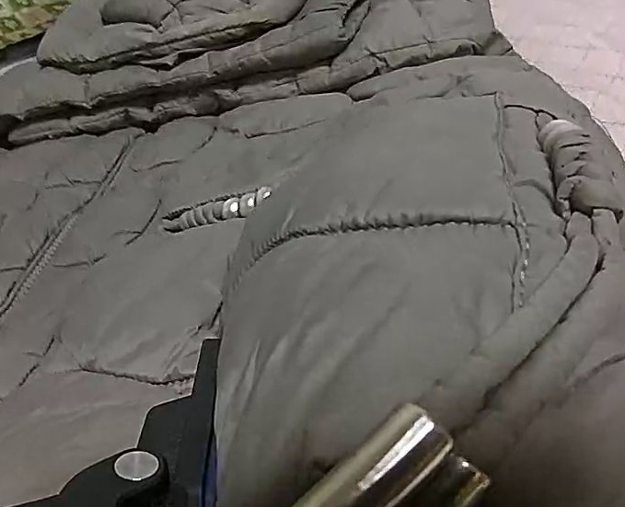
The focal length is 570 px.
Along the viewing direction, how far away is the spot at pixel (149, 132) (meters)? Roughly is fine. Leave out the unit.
0.38

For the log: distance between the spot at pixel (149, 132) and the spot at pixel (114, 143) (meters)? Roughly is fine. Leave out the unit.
0.03

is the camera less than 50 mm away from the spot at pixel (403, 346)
Nope.

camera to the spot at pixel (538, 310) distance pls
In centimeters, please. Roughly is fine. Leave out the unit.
7

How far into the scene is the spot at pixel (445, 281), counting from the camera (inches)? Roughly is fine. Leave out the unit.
3

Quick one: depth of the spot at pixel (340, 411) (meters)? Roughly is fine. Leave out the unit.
0.07

